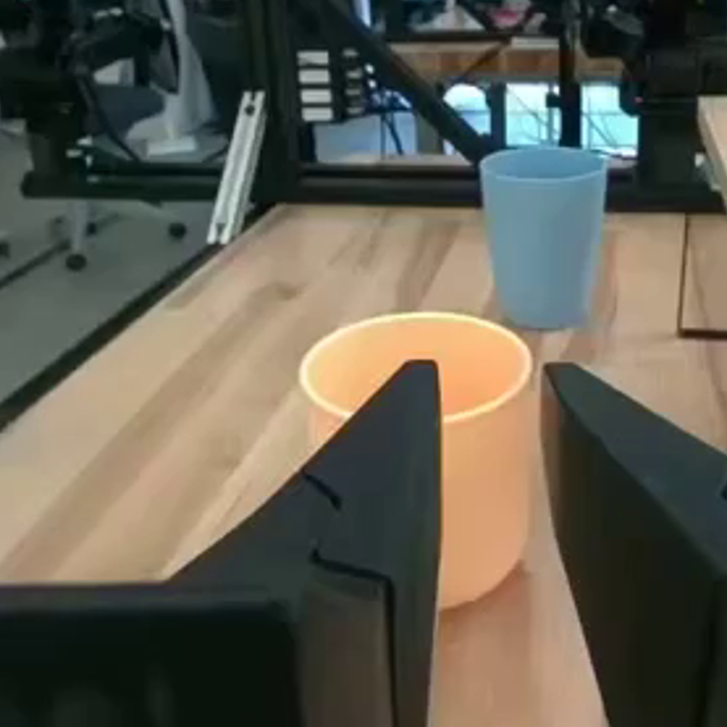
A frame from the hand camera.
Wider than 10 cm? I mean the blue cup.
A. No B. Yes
A
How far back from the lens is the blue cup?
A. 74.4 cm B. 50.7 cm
B
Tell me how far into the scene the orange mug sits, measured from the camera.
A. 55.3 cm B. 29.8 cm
B
